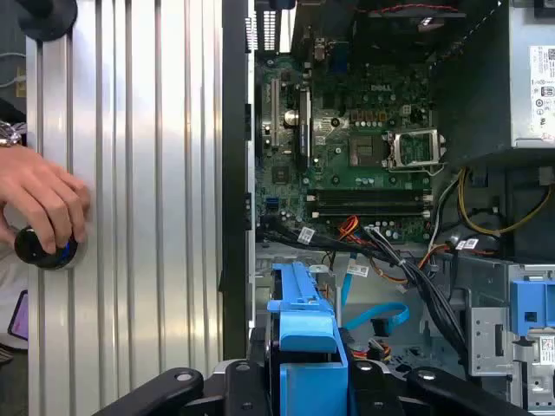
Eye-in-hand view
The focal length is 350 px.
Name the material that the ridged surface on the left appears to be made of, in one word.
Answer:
Metal
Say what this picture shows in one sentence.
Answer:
A gripper with blue fingers is positioned over an open desktop computer case, while a person's hand holds a round black object on a ridged metal surface beside it.
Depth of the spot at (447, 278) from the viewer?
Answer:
0.394 m.
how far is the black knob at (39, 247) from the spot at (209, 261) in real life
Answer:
0.201 m.
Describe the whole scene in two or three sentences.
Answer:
An open computer case fills the right side, with a green Dell motherboard, an open processor socket frame, memory slots, bundled cables and a metal power supply. On the left is a ridged silver surface, where a person's hand grips a round black object. A black gripper with blue fingers reaches in from the bottom edge.
